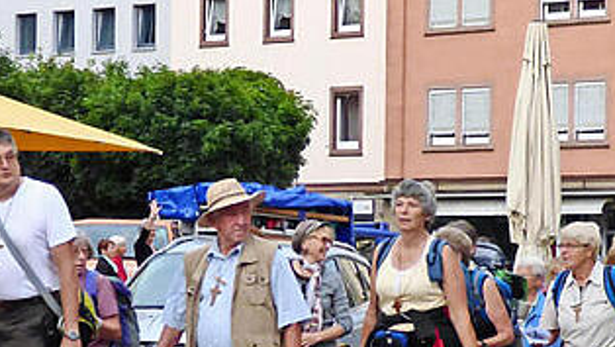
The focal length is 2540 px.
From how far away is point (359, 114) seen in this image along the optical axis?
189 ft

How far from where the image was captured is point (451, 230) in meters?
13.9

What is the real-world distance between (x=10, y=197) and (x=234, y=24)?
47.9m

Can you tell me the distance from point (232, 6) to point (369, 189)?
5.97m

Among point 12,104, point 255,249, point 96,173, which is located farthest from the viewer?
point 96,173

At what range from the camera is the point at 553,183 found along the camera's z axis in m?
31.7

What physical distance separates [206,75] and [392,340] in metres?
40.4

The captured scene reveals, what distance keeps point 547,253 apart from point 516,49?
2316 cm

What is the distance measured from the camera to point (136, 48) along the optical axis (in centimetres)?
6204

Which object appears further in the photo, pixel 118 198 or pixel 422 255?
pixel 118 198

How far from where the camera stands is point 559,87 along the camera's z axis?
179 feet

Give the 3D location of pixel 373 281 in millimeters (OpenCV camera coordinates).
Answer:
(341, 559, 13202)

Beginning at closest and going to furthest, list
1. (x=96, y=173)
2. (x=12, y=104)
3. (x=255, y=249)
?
(x=255, y=249), (x=12, y=104), (x=96, y=173)

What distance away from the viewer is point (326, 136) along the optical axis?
57975mm

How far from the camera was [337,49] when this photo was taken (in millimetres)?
57723

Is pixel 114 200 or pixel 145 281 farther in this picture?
pixel 114 200

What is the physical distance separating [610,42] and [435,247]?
41.0 meters

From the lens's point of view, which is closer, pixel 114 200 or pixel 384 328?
pixel 384 328

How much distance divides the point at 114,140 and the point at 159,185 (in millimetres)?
33011

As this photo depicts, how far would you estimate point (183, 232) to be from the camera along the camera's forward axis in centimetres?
4133

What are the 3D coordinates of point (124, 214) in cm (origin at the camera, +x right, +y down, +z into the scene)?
(-381, 86, 5287)

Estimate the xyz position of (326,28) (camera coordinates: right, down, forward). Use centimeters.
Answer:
(42, -331, 5794)

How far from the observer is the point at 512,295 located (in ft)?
60.2
